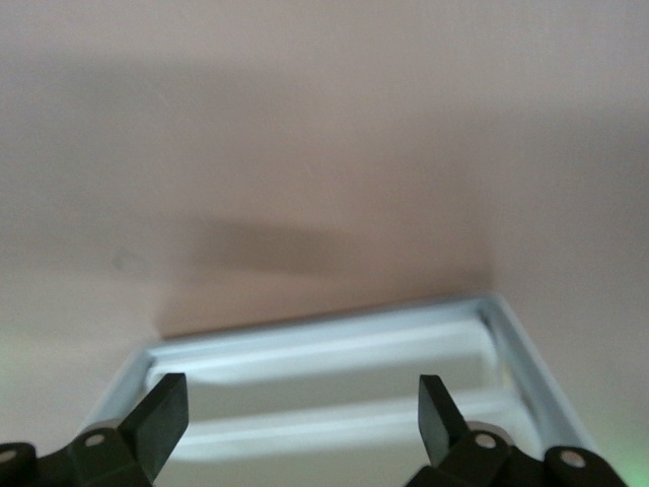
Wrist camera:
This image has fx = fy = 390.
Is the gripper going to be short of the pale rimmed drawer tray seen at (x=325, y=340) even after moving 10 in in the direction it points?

no

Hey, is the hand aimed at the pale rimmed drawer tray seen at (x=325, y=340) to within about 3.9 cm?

yes

